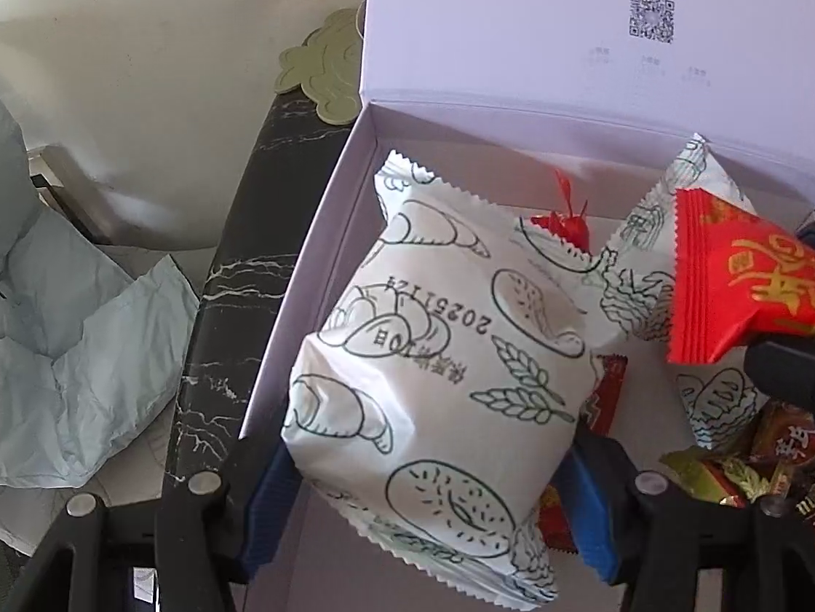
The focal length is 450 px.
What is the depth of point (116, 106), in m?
0.405
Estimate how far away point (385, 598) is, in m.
0.121
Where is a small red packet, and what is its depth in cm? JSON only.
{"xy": [748, 279], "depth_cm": 7.8}
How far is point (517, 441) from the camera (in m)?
0.082
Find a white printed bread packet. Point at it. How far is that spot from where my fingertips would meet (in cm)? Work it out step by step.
Where the fingertips would meet: pixel (429, 391), depth ~ 13.1 cm
White printed bread packet: pixel (441, 387), depth ~ 8.5 cm
Ahead = object depth - fingertip depth = 8.5 - 13.1 = -4.6 cm
Right of the fingertips ~ 0.2 cm
Down from the fingertips ~ -1.3 cm
Distance = sqrt(ahead**2 + right**2 + down**2) = sqrt((-4.6)**2 + 0.2**2 + (-1.3)**2) = 4.8 cm
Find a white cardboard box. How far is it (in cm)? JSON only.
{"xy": [506, 65], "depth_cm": 15.5}
